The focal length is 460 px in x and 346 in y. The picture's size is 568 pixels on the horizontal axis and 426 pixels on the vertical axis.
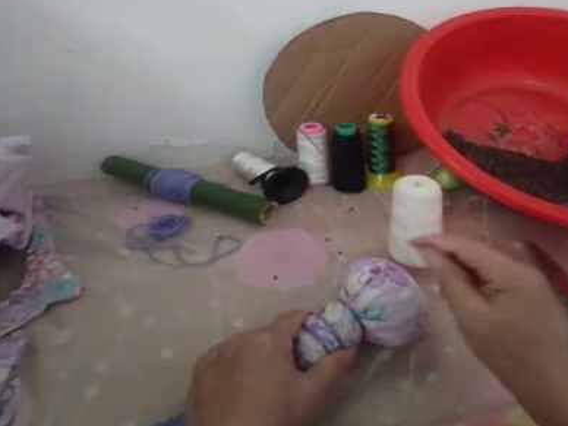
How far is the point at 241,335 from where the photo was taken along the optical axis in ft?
1.227

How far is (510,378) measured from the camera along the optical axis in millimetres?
307

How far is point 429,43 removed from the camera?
1.549 feet

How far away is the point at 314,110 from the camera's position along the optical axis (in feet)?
1.964

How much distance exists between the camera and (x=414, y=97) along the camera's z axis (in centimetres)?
47.3

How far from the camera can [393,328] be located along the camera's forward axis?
39.5cm

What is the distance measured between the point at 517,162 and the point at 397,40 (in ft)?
0.858

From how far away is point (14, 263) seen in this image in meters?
0.562

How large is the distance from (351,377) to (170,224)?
0.284m

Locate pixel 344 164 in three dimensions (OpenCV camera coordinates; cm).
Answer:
(7.8, -8.0, 59.8)

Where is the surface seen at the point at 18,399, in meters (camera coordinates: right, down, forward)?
(-0.192, 0.167, 0.434)

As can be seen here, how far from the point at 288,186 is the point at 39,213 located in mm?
318

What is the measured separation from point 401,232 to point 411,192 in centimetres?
5.4

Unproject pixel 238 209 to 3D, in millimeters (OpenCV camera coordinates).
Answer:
(-55, -9, 599)

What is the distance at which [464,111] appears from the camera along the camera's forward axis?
61.4 centimetres

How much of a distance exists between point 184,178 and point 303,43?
27.4 centimetres

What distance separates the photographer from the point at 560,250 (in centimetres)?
49.9
